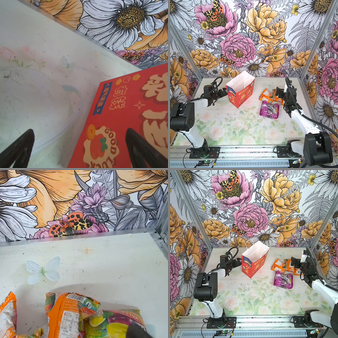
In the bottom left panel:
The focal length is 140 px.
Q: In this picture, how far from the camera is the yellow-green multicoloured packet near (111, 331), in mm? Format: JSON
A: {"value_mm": 256}
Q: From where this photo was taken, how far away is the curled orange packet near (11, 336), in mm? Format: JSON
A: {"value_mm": 207}
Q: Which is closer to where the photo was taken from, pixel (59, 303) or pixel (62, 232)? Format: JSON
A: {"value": "pixel (59, 303)"}
